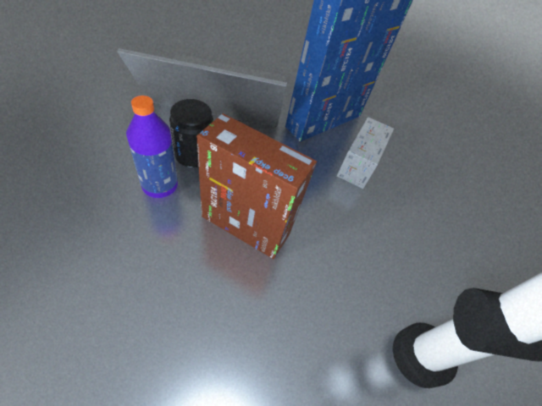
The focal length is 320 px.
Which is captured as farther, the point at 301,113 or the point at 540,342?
the point at 301,113

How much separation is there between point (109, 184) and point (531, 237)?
2.851 ft

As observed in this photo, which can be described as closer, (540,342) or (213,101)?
(540,342)

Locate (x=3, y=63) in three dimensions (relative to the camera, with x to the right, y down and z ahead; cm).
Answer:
(-63.7, -33.2, 77.1)

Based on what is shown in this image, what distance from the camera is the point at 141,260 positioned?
536 mm

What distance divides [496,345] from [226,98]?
0.595 metres

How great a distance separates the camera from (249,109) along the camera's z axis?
27.75 inches

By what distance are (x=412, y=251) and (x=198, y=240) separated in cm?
40.5

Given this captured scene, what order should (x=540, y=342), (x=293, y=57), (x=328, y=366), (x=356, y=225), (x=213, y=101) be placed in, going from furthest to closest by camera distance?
(x=293, y=57) > (x=213, y=101) > (x=356, y=225) > (x=328, y=366) > (x=540, y=342)

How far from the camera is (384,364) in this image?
1.624ft

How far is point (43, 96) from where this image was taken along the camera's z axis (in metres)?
0.726

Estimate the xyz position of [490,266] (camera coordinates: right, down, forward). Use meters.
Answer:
(0.427, 0.123, 0.629)

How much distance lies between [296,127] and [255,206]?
326 millimetres

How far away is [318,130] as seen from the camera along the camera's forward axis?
771mm

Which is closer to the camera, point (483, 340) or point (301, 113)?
point (483, 340)

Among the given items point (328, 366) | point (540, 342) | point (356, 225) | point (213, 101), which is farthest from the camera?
point (213, 101)

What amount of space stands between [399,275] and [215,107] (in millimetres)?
517

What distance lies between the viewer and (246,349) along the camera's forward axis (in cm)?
47.9

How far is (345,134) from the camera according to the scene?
798 millimetres

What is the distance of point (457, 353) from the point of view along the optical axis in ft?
1.315

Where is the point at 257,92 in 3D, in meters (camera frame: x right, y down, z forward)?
(-0.027, -0.213, 0.625)

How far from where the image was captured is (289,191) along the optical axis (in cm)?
42.0

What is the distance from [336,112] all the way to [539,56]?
1.030m
